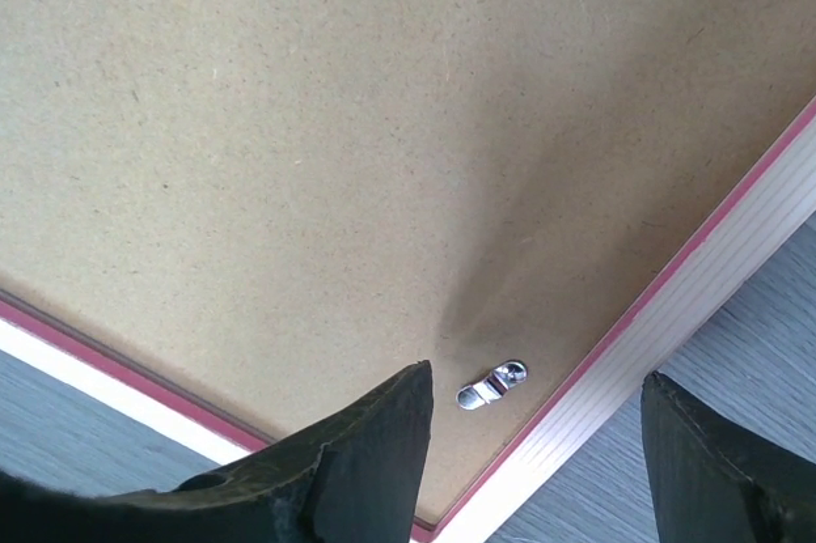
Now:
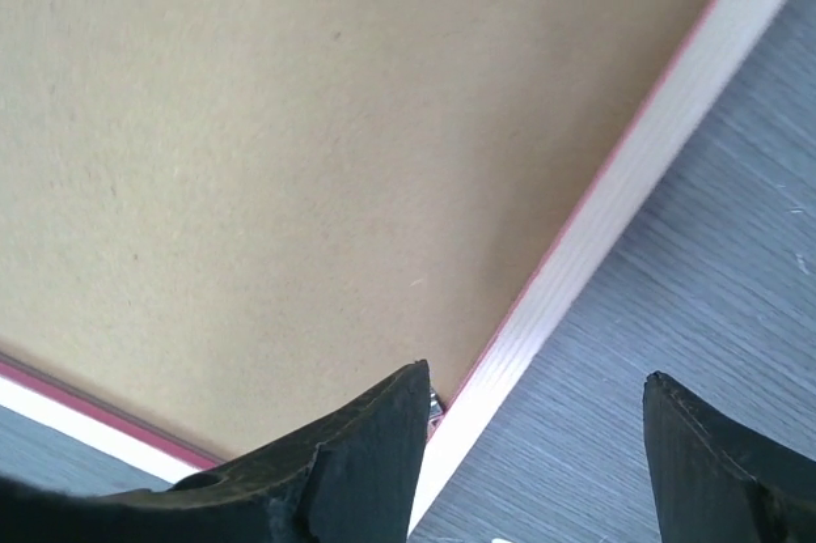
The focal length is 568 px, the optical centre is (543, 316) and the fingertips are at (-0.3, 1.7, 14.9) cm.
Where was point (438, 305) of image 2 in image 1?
[552, 273]
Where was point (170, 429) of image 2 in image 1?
[209, 397]
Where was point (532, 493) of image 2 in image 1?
[631, 500]
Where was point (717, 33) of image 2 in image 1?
out of view
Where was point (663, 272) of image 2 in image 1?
out of view
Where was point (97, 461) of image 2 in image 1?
[127, 421]
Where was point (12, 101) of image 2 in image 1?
out of view
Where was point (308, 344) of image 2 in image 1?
[378, 310]
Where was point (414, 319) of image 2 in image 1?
[518, 290]
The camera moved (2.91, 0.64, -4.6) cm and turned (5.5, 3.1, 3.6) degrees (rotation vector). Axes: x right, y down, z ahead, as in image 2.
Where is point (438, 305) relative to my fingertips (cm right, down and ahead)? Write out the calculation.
In image 1: (552, 273)
Lens distortion: small
Corrected for the turn = (552, 273) rotated by (-5.5, -3.1, -3.6) degrees = (520, 328)
Shift in x = 520 - 438 = 82 px
Pixels from centre = 520 - 543 = -23 px
Depth = (focal length · move right - pixels from centre · move ahead) / shift = (568 · 2.91 - (-23) · (-4.6)) / 82 = (1652.88 - 105.8) / 82 = 1547.08 / 82 = 18.9 cm
Right of the camera = (x - centre x) · depth / focal length = (438 - 543) · 18.9 / 568 = -3.5 cm
Down from the camera = (y - centre y) · depth / focal length = (305 - 316) · 18.9 / 568 = -0.4 cm
Offset = (right, down, depth) - fingertips = (-3.5, -0.4, 18.9) - (-0.3, 1.7, 14.9) = (-3.2, -2.1, 4.0) cm
Would closing now pinch that exact spot? no
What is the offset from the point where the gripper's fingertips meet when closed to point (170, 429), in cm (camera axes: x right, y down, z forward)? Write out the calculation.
In image 1: (209, 397)
Lens distortion: small
Corrected for the turn = (209, 397) rotated by (-5.5, -3.1, -3.6) degrees = (167, 481)
Shift in y = 481 - 429 = 52 px
Pixels from centre = 481 - 316 = 165 px
Depth = (focal length · move down - pixels from centre · move ahead) / shift = (568 · 0.64 - 165 · (-4.6)) / 52 = (363.52 - (-759)) / 52 = 1122.52 / 52 = 21.6 cm
Right of the camera ≈ -14.4 cm
Down from the camera ≈ 4.4 cm
Offset = (right, down, depth) - fingertips = (-14.4, 4.4, 21.6) - (-0.3, 1.7, 14.9) = (-14.1, 2.7, 6.7) cm
Would closing now pinch that exact spot? no
